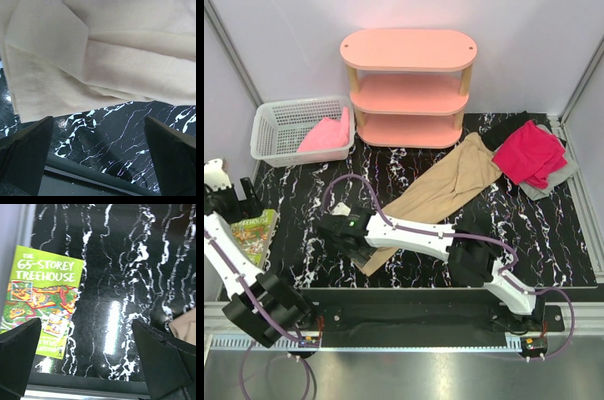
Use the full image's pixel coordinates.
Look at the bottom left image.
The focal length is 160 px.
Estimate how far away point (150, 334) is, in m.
0.11
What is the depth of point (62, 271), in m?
0.30
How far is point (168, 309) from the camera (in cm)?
36.0
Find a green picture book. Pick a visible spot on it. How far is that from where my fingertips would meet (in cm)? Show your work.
Where the fingertips would meet: pixel (86, 324), depth: about 14.9 cm
Green picture book: pixel (41, 306), depth: about 30.4 cm
Ahead = object depth - fingertip depth = 30.4 - 14.9 = 15.5 cm
Right of the fingertips: about -8.9 cm
Down from the fingertips: about -1.4 cm
Straight-line distance = sqrt(ahead^2 + right^2 + down^2) = sqrt(15.5^2 + (-8.9)^2 + (-1.4)^2) = 17.9 cm
